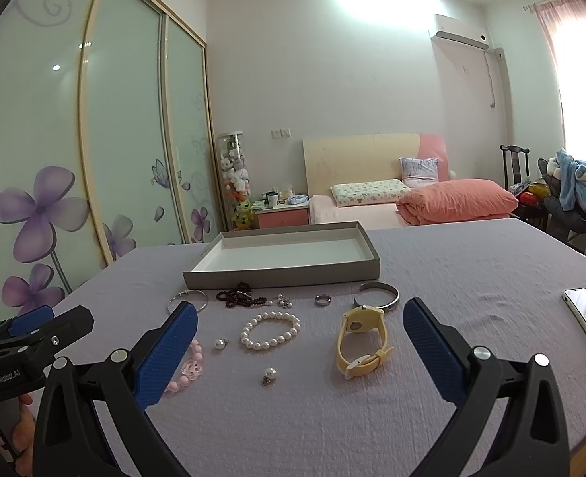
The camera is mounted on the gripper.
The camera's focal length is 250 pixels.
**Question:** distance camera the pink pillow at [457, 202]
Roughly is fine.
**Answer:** 112 centimeters

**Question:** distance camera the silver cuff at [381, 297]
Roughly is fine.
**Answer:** 32 centimeters

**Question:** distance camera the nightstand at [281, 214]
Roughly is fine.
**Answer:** 213 centimeters

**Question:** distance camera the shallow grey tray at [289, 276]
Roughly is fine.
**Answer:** 37 centimeters

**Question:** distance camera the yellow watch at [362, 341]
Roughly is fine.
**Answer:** 25 centimeters

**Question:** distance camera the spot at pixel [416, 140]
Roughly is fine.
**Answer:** 211 centimeters

